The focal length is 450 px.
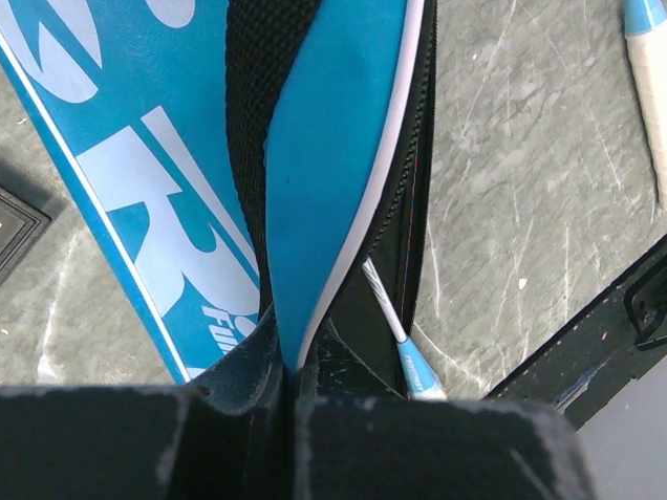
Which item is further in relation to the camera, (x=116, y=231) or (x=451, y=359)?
(x=451, y=359)

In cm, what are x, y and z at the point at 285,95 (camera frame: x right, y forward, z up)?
(-0.9, 8.8, 3.0)

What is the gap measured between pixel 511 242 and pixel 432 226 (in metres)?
0.077

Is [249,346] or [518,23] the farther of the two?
[518,23]

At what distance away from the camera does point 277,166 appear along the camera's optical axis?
0.300 feet

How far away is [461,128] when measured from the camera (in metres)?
0.309

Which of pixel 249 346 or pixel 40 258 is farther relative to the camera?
pixel 40 258

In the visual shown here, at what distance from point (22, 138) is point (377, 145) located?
0.215m

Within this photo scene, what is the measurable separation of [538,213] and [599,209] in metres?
0.066

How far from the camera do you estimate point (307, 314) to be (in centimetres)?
9.4

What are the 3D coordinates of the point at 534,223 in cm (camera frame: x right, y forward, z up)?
(15.8, 35.8, 2.1)

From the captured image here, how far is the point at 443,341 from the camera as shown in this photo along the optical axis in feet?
1.179

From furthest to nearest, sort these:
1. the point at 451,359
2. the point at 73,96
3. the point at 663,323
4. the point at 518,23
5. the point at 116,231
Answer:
the point at 663,323 > the point at 451,359 > the point at 518,23 > the point at 116,231 > the point at 73,96

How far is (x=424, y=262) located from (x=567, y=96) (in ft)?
0.529

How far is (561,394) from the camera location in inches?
17.09

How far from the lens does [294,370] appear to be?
8.8 centimetres

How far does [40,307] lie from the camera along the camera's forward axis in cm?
24.2

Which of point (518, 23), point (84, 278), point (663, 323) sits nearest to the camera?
point (84, 278)

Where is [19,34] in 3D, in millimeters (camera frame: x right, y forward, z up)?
(-140, 196, 96)

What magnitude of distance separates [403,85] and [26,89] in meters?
0.200

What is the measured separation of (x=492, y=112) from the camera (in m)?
0.314

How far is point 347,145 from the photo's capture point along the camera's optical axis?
0.082 metres
